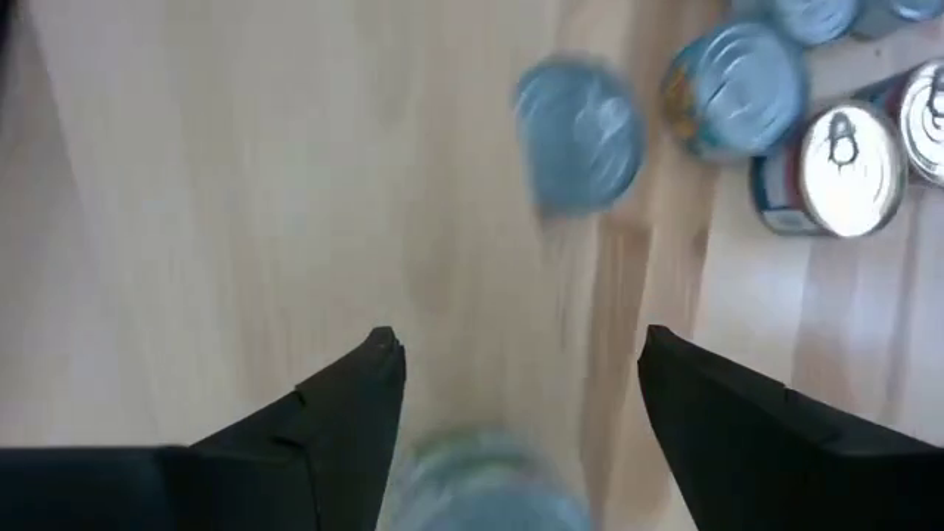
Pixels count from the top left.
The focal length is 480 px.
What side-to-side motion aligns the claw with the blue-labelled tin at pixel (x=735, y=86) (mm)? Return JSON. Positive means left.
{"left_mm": -146}
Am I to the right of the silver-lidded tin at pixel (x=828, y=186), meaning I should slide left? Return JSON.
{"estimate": false}
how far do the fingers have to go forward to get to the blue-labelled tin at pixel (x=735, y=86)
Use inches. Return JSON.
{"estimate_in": 8.4}
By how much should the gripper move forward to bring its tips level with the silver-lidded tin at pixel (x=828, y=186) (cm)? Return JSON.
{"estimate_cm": 20.2}
